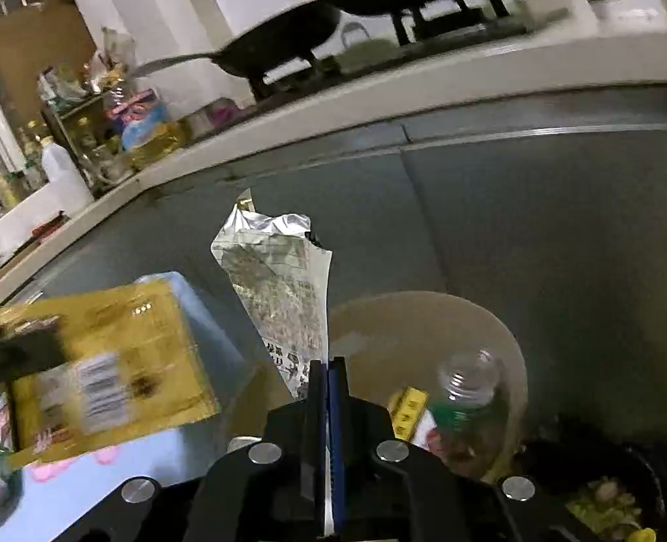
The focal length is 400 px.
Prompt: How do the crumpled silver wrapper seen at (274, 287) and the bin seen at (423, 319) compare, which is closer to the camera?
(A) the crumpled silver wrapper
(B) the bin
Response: A

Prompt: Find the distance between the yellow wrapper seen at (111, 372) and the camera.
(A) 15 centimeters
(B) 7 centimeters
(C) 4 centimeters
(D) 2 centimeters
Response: A

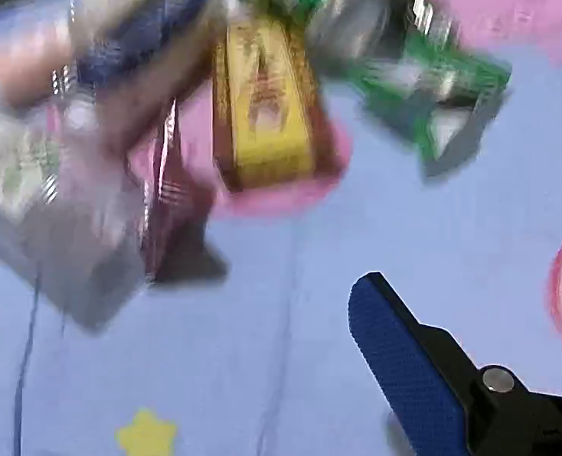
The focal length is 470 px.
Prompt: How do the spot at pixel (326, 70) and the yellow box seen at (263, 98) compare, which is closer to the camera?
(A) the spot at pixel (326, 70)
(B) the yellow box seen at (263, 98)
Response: B

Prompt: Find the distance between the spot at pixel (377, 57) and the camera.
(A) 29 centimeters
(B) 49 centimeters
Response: A

